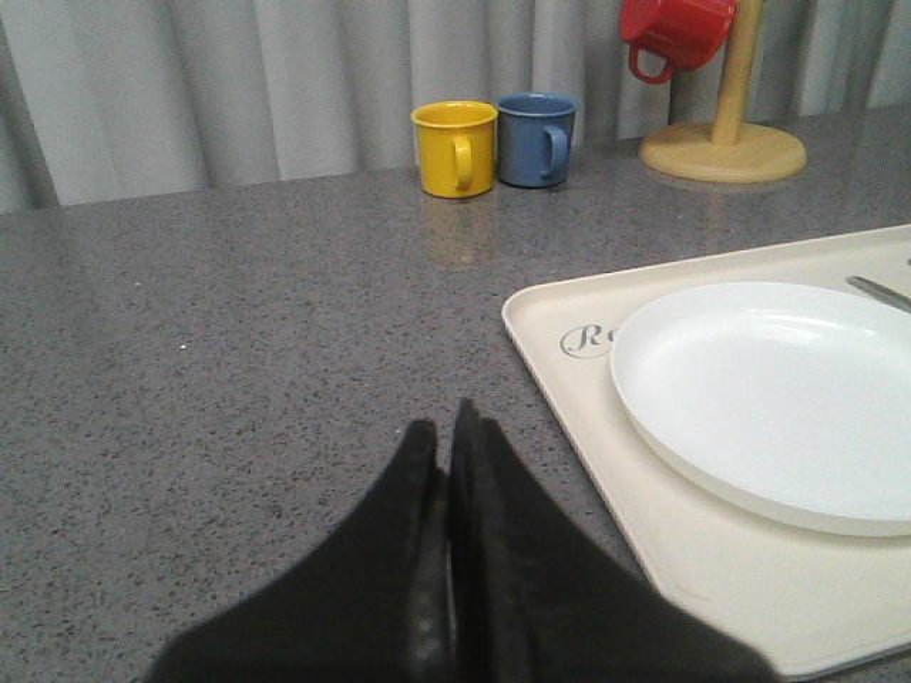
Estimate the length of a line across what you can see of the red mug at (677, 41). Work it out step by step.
Physical size ~ 7.7 cm
Edge pixels: (627, 41), (723, 41)
Size in the image = 723 - 627 = 96 px
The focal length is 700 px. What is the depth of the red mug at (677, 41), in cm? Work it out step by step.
Depth = focal length * physical size / size in the image = 700 * 7.7 / 96 = 56.1 cm
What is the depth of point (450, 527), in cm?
10.9
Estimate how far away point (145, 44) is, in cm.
58.9
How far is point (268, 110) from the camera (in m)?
0.648
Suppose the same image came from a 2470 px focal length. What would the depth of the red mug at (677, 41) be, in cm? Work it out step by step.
Depth = focal length * physical size / size in the image = 2470 * 7.7 / 96 = 198.1 cm
